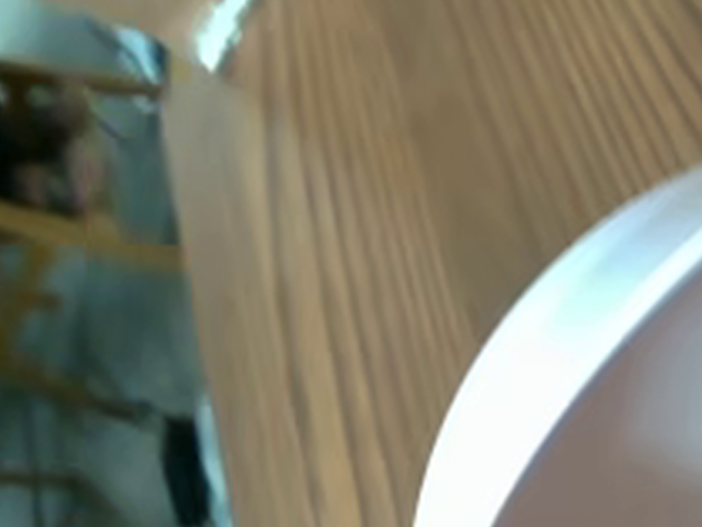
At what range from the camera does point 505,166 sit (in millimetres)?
350

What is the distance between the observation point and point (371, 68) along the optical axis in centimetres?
41.4

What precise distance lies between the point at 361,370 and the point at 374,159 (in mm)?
78

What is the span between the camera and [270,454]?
42.2cm

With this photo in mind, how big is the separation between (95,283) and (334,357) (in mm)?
1201

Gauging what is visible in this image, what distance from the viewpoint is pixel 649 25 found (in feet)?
1.03

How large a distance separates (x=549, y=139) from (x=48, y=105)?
1.13 meters

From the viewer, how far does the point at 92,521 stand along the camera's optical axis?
150.4cm

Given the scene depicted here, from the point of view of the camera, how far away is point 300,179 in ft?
1.43

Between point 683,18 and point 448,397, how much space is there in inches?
5.34

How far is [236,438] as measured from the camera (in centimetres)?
44.0

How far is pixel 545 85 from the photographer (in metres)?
0.34

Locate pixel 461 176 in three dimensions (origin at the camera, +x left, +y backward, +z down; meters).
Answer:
(-0.037, -0.366, -0.029)

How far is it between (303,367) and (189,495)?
39.59 inches

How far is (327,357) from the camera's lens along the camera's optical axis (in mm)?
404

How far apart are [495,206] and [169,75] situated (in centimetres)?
23.9

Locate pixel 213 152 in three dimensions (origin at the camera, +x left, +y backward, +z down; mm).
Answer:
(60, -491, -49)

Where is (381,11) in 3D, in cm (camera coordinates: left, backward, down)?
(-1.2, -41.4, -9.4)
